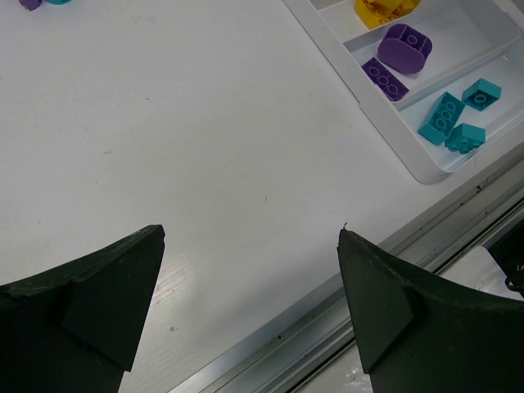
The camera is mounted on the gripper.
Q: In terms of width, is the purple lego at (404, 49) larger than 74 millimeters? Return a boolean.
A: False
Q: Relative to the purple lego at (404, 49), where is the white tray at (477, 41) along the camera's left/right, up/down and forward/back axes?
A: Right by 145 millimeters / up by 50 millimeters / forward by 79 millimeters
